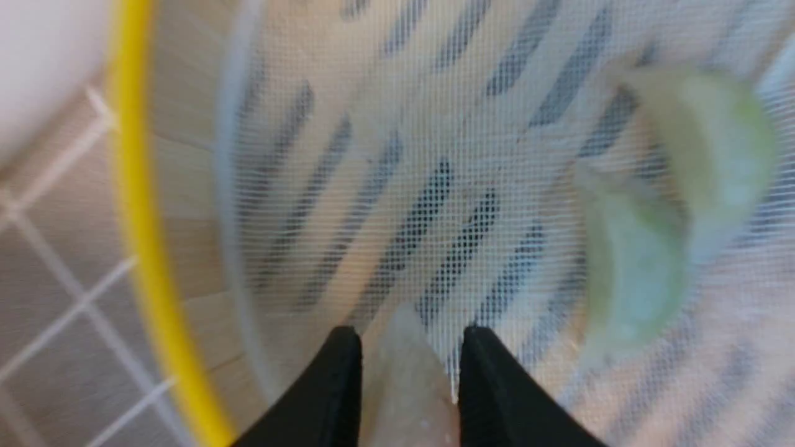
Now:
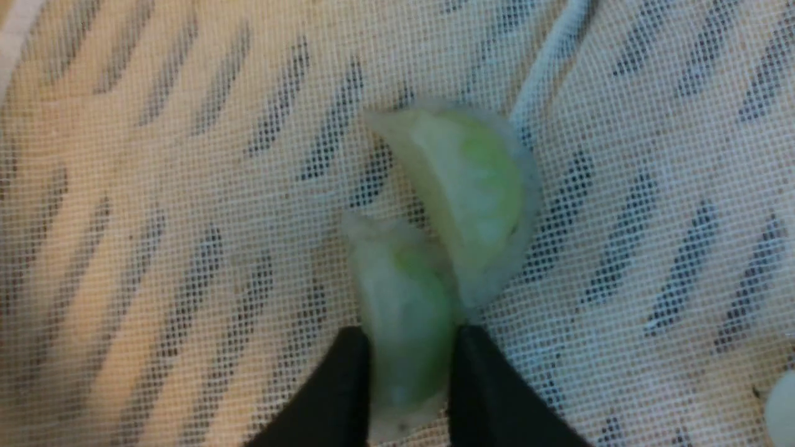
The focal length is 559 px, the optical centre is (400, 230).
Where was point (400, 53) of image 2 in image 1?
[655, 4]
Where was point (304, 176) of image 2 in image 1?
[542, 122]
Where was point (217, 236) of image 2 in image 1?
[451, 169]
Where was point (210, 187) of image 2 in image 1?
[448, 121]
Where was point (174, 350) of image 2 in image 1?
[402, 265]
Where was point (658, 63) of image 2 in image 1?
out of view
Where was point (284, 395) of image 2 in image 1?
[499, 320]
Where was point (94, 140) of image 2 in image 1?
[340, 62]
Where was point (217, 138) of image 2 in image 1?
[459, 72]
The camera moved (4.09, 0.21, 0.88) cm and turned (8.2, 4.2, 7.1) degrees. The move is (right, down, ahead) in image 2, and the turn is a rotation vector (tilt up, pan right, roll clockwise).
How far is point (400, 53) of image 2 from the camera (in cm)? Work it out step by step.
In image 1: (655, 4)
Lens distortion: small
With the camera's turn undone = (655, 4) rotated by (-8.2, -4.2, -7.1) degrees = (574, 73)
Parallax in x = 574 - 400 = 174 px
Pixels from centre = 574 - 400 = 174 px
Depth = (focal length * move right - pixels from centre * move ahead) / parallax = (559 * 4.09 - 174 * 0.88) / 174 = (2286.31 - 153.12) / 174 = 2133.19 / 174 = 12.3 cm
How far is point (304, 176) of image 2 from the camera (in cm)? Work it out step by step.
In image 1: (542, 122)
Lens distortion: small
With the camera's turn undone = (542, 122) rotated by (-8.2, -4.2, -7.1) degrees = (488, 191)
Parallax in x = 488 - 304 = 184 px
Pixels from centre = 488 - 400 = 88 px
Depth = (focal length * move right - pixels from centre * move ahead) / parallax = (559 * 4.09 - 88 * 0.88) / 184 = (2286.31 - 77.44) / 184 = 2208.87 / 184 = 12.0 cm
